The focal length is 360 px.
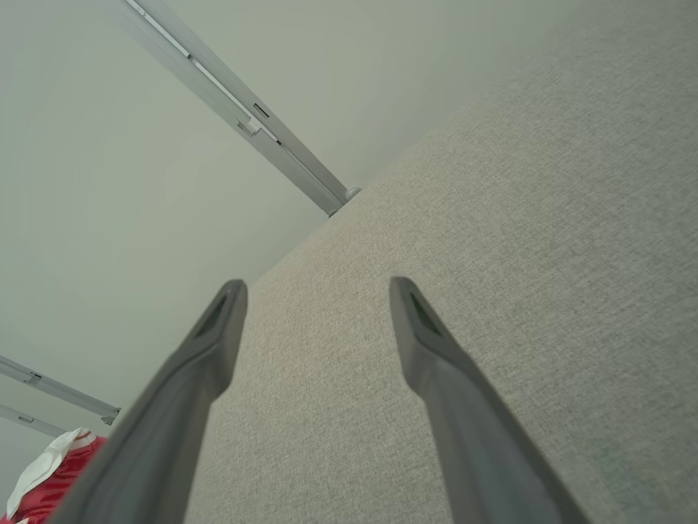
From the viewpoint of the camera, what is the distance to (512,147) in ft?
0.98

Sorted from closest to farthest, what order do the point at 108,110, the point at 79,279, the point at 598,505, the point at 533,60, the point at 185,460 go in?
the point at 185,460, the point at 598,505, the point at 533,60, the point at 108,110, the point at 79,279

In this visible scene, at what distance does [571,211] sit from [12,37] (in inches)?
33.63

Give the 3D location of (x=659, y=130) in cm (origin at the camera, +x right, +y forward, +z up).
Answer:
(17.9, 22.2, 7.6)

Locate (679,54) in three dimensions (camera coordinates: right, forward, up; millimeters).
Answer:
(216, 247, 135)

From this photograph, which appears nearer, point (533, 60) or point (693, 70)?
point (693, 70)

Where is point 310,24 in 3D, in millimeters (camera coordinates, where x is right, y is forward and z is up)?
(-65, 607, 409)

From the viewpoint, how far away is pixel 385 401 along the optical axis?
23.0 cm

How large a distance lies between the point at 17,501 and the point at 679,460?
0.61 metres

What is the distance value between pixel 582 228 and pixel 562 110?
0.410 ft

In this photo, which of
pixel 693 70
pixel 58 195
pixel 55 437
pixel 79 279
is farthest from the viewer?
pixel 55 437

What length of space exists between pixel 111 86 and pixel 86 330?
2.168ft

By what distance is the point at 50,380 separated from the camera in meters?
0.99

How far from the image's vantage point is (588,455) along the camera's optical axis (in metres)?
0.16

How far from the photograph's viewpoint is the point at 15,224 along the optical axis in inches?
28.00

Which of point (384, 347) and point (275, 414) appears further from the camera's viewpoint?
point (275, 414)

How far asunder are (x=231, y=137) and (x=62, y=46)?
32.7cm

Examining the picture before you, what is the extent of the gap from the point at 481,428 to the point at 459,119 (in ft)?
1.27

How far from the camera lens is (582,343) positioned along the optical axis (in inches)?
7.14

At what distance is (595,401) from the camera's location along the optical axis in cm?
16.5

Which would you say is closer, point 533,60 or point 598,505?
point 598,505

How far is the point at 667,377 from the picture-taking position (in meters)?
0.15

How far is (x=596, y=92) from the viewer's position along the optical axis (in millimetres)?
276
